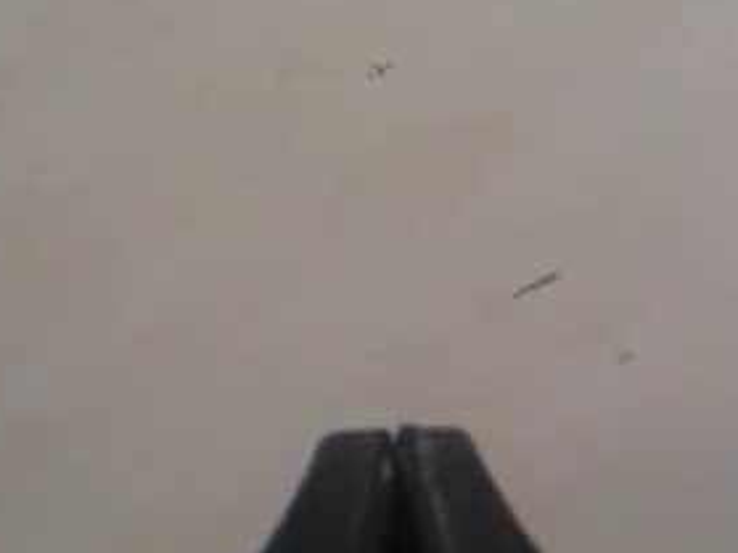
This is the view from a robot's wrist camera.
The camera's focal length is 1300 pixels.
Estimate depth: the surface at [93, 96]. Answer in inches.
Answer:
16.6 in
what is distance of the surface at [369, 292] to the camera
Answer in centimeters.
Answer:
34.4 cm
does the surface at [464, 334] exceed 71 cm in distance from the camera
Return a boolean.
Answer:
False
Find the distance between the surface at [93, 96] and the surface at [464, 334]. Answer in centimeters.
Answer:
16.4 cm
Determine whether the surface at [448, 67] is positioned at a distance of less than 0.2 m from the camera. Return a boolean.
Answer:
False
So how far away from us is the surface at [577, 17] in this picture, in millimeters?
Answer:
412 mm
